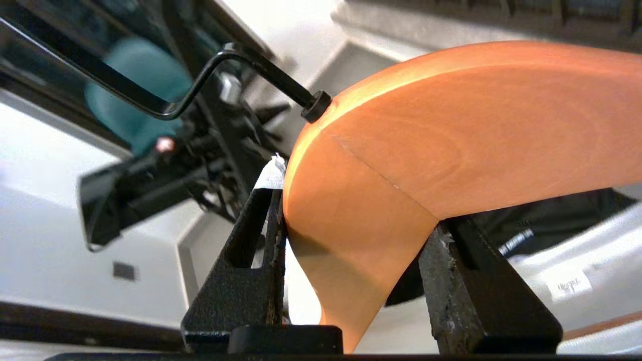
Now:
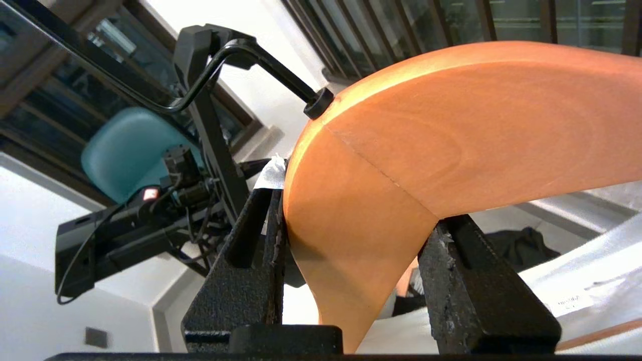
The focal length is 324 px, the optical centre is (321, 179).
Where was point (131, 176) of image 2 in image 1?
[137, 114]
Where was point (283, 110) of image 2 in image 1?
[295, 36]
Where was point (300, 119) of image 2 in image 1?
[314, 46]
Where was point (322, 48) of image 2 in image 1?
out of view
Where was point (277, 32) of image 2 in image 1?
out of view
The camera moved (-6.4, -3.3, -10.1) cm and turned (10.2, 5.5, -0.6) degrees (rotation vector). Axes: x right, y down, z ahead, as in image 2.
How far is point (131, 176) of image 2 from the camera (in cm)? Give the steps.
In image 1: (137, 114)
Lens distortion: small
Corrected for the turn = (137, 114) rotated by (-10.2, -5.5, 0.6) degrees = (98, 168)
Parallax in x = 98 - 131 = -33 px
Pixels from centre = 98 - 321 = -223 px
Depth = (focal length × move right - pixels from centre × move ahead) / parallax = (324 × (-6.4) - (-223) × (-10.1)) / (-33) = (-2073.6 - 2252.3) / (-33) = -4325.9 / (-33) = 131.1 cm
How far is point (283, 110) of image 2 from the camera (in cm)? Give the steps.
In image 1: (295, 36)
Lens distortion: small
Corrected for the turn = (295, 36) rotated by (-10.2, -5.5, 0.6) degrees = (267, 99)
Parallax in x = 267 - 283 = -16 px
Pixels from centre = 267 - 321 = -54 px
Depth = (focal length × move right - pixels from centre × move ahead) / parallax = (324 × (-6.4) - (-54) × (-10.1)) / (-16) = (-2073.6 - 545.4) / (-16) = -2619 / (-16) = 163.7 cm
